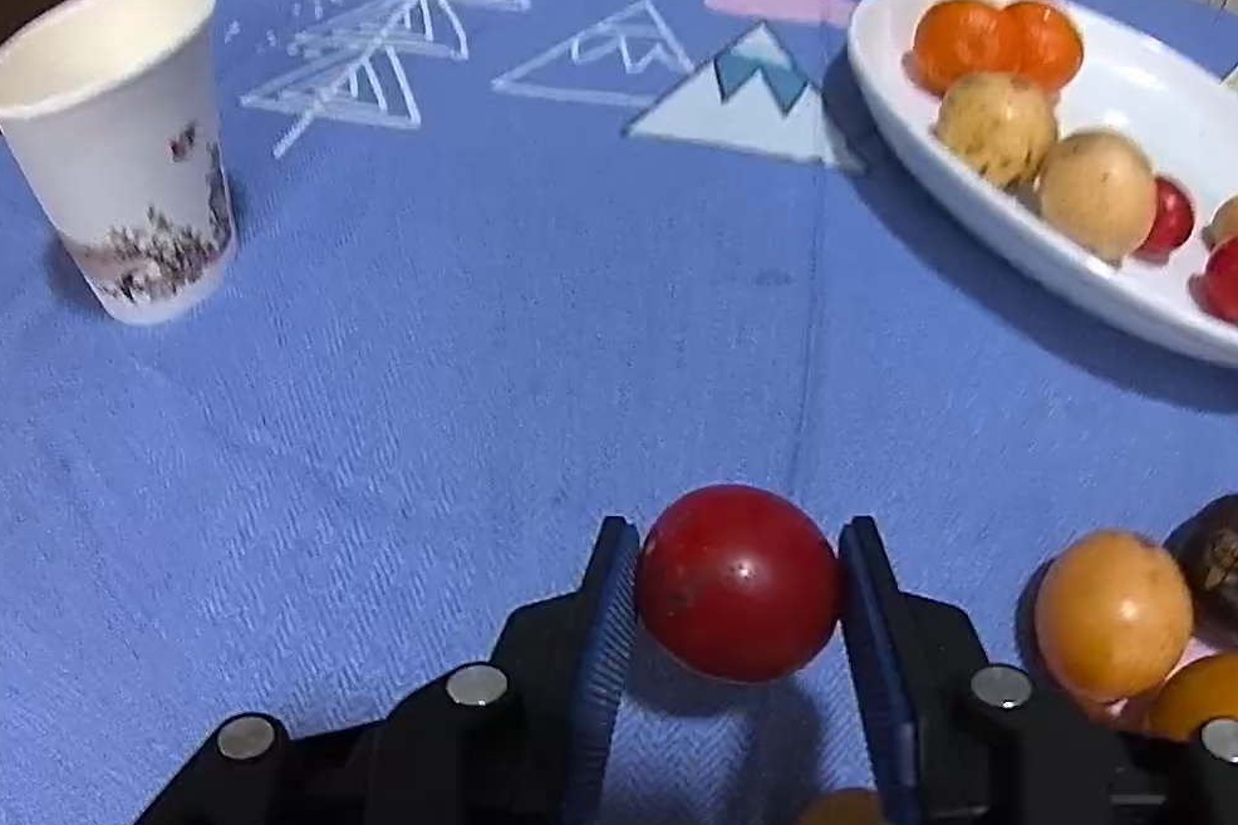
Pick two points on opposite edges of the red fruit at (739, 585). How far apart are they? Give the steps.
True size ≈ 3.0 cm
Edges: (715, 678), (765, 490)
Apparent size = √((765 − 715)² + (678 − 490)²) = 195 px
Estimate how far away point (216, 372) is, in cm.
17.4
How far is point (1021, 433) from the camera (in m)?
0.205
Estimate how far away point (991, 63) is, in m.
0.289
